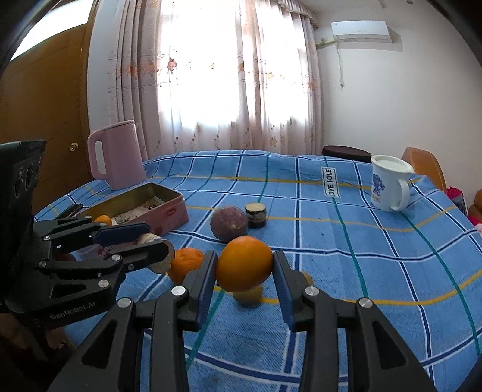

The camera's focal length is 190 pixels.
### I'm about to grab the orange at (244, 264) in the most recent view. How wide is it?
I'd say 3.3 cm.

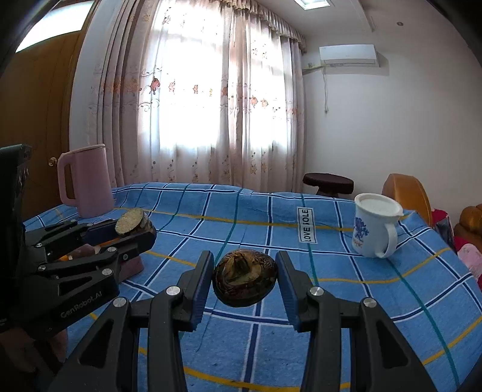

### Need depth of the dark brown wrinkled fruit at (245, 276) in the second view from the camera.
Approximately 10.0 cm.

